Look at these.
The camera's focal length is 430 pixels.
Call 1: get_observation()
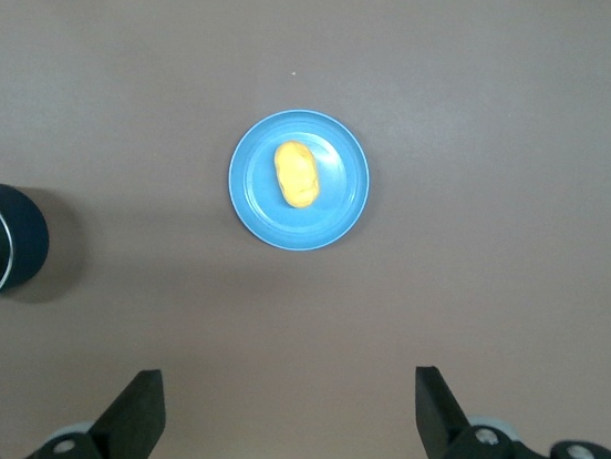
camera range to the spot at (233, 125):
61.4 cm.
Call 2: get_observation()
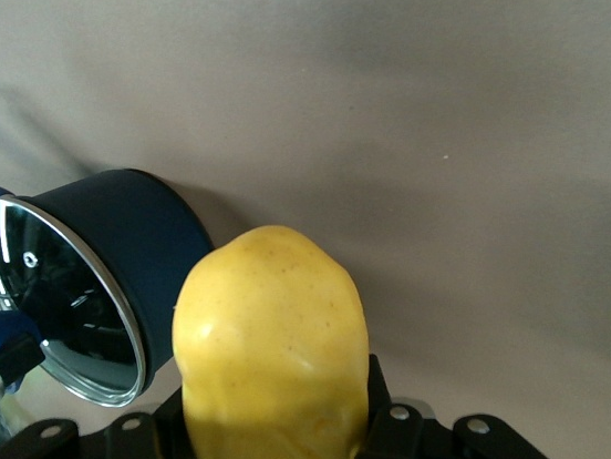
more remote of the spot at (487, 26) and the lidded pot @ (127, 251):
The lidded pot @ (127, 251).
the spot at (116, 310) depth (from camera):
29.2 cm.
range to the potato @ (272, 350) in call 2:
10.3 cm.
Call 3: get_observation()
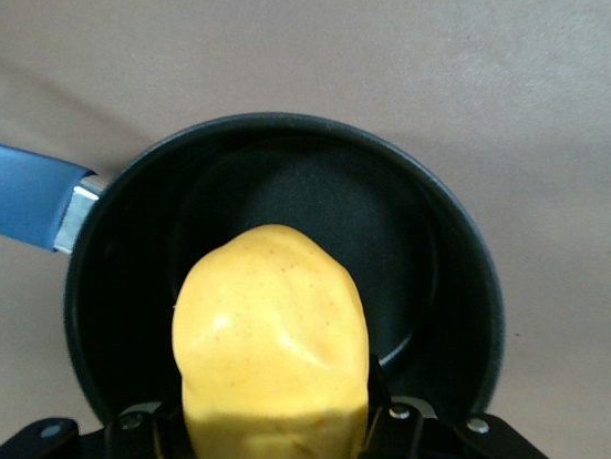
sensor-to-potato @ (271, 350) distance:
10.2 cm.
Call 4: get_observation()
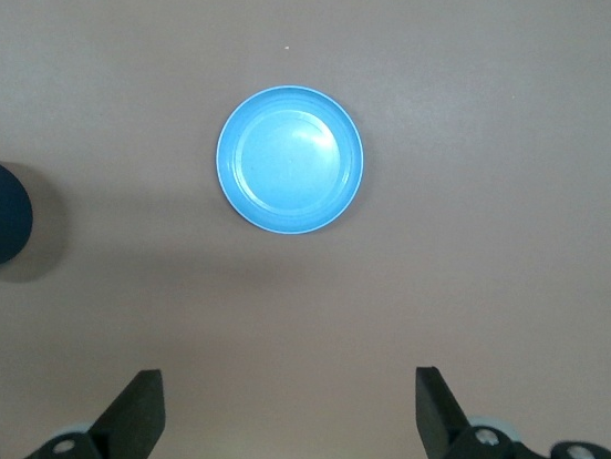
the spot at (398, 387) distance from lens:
65.7 cm.
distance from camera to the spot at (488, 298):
62.4 cm.
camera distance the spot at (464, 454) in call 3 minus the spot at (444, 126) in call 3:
-11.6 cm.
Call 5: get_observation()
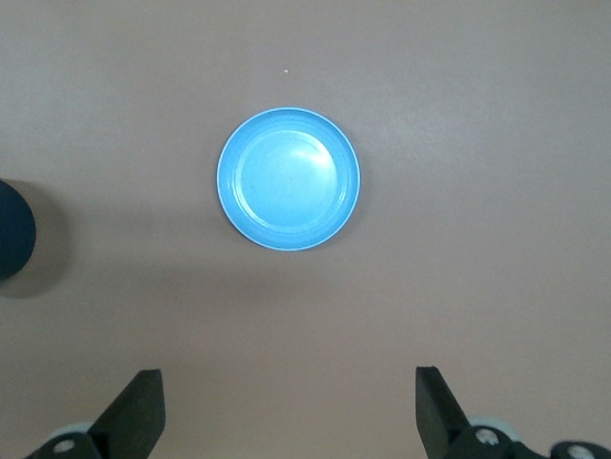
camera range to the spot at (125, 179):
62.2 cm.
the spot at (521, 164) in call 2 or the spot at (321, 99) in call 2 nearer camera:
The spot at (521, 164) in call 2.
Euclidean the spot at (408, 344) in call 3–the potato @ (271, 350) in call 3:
16.2 cm.
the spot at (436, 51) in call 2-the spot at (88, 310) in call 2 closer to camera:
The spot at (436, 51) in call 2.
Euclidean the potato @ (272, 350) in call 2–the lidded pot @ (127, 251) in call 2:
20.6 cm.
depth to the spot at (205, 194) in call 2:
32.0 cm.
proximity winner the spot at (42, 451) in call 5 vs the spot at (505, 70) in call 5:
The spot at (42, 451) in call 5.
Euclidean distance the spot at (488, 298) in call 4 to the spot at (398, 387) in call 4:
19.4 cm.
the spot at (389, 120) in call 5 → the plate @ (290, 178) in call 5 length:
16.2 cm.
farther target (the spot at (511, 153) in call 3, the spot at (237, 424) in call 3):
The spot at (511, 153) in call 3.
